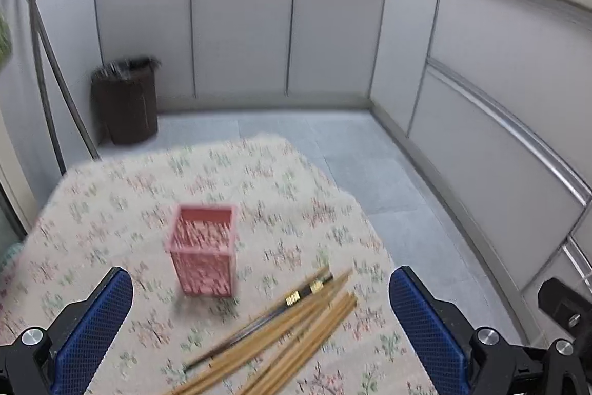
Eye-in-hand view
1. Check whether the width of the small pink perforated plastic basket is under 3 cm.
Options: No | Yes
No
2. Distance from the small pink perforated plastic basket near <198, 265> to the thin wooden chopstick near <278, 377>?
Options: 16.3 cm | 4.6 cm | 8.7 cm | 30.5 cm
16.3 cm
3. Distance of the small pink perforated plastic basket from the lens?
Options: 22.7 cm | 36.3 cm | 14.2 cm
36.3 cm
